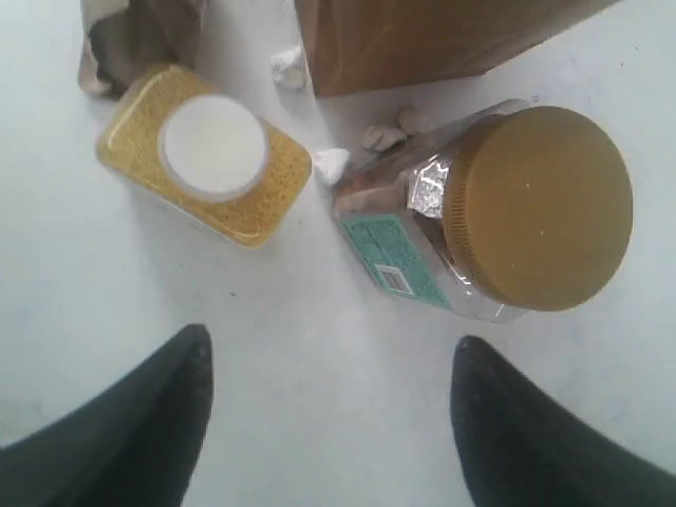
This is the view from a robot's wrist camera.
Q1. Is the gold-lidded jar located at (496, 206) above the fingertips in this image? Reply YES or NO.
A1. YES.

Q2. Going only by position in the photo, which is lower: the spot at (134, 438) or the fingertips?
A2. The spot at (134, 438).

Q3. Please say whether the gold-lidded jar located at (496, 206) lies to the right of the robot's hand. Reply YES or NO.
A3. YES.

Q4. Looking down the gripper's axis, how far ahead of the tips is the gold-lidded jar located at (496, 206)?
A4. 11.1 cm.

